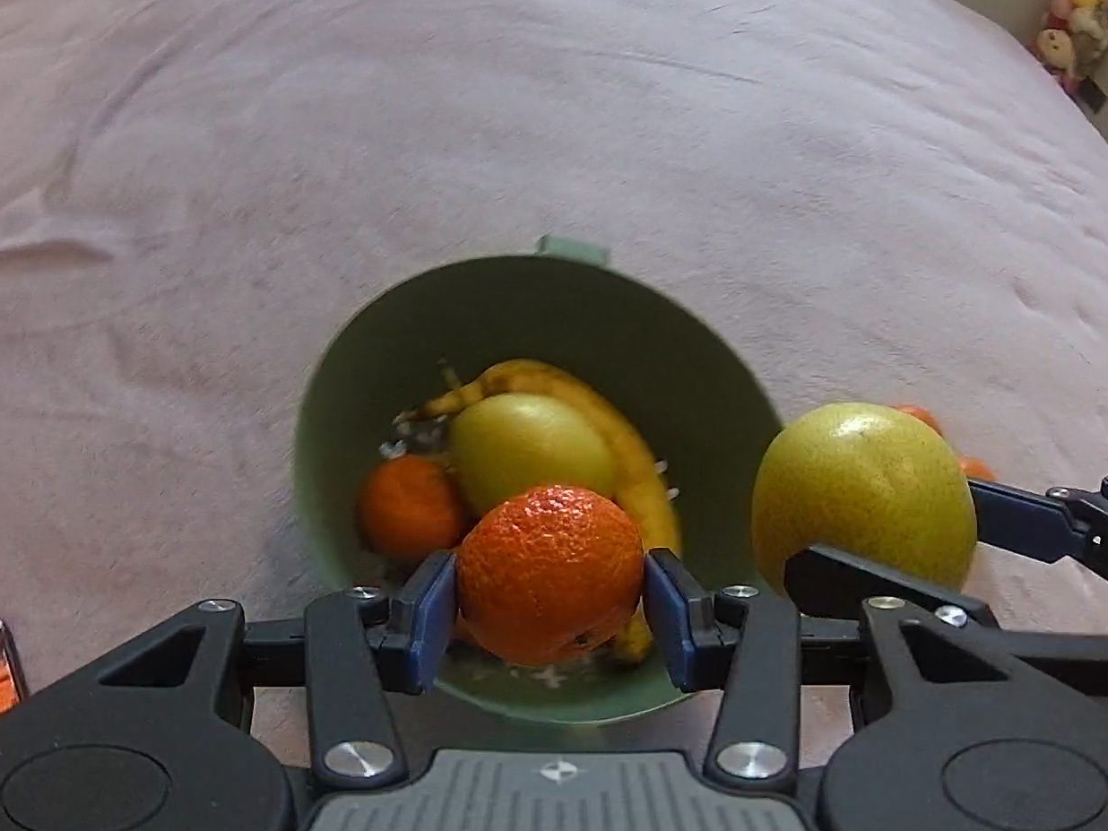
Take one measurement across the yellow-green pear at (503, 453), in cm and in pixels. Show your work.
Real size ≈ 6.2 cm
Opposite edges: (448, 462), (602, 437)
Size in pixels = √((602 - 448)² + (462 - 437)²) = 156 px
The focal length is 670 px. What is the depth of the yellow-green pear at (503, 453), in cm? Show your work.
Distance from the camera = focal length · real size / size in pixels = 670 · 6.2 / 156 = 26.6 cm
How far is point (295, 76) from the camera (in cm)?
45.4
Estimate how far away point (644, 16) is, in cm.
62.6
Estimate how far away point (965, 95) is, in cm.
76.6
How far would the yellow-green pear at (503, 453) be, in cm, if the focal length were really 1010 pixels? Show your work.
Distance from the camera = focal length · real size / size in pixels = 1010 · 6.2 / 156 = 40.1 cm
